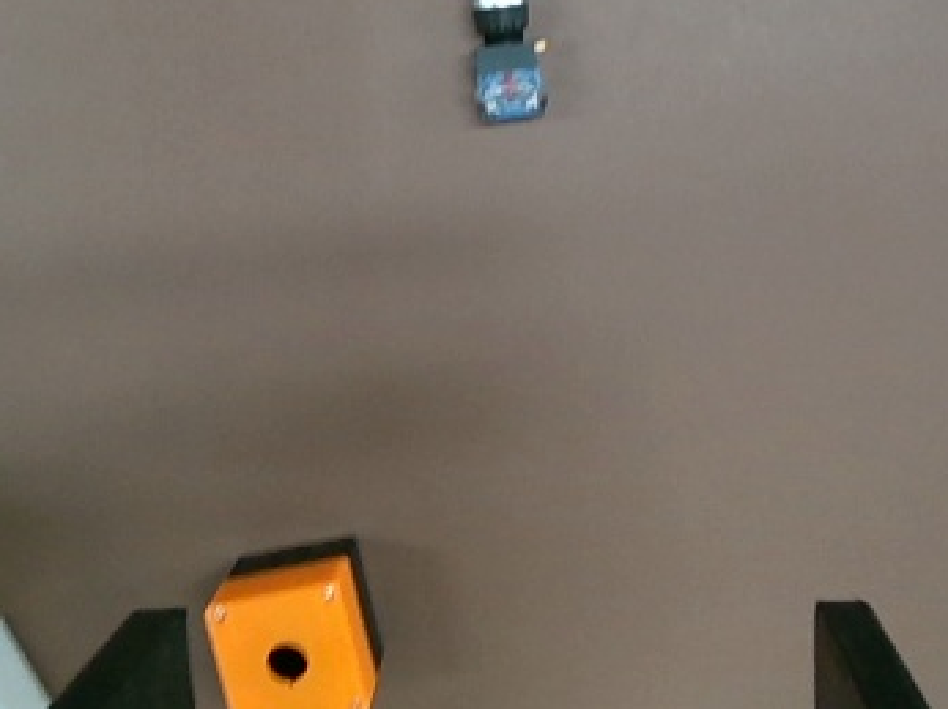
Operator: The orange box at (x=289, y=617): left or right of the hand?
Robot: left
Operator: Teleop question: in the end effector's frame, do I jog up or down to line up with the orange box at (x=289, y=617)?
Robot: down
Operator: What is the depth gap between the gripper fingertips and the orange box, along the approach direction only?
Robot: 14.9in
